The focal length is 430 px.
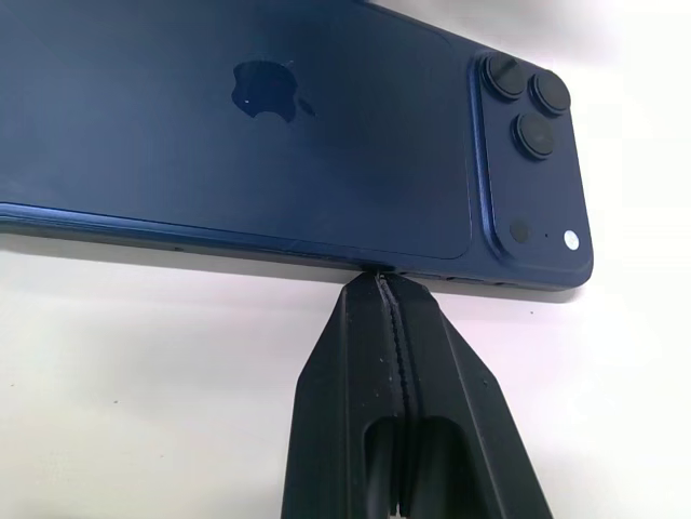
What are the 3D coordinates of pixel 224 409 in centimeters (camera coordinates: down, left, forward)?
(3.0, 2.3, 8.5)

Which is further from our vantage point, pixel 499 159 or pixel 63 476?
pixel 499 159

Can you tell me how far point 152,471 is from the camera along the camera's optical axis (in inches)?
3.07

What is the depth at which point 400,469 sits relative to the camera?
0.190 feet

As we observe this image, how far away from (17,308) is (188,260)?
0.102 ft

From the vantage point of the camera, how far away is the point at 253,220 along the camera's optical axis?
88 millimetres

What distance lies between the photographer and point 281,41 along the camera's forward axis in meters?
0.101

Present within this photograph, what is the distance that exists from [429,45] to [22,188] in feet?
0.344

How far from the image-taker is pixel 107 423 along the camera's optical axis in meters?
0.078

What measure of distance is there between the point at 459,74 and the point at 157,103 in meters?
0.081

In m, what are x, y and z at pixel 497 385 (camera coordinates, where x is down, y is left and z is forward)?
(0.020, -0.025, 0.068)

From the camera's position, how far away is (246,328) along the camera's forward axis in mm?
90

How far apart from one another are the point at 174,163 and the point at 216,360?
41 mm

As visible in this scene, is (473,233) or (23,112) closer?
(23,112)

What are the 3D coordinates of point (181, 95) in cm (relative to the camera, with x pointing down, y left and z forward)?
(-3.4, 3.3, 8.9)

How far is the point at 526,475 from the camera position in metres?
0.054

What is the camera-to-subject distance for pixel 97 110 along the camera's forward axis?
0.083 m

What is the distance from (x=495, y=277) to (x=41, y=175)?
99mm

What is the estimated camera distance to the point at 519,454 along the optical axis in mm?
56

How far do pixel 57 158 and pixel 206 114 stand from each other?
1.16 inches
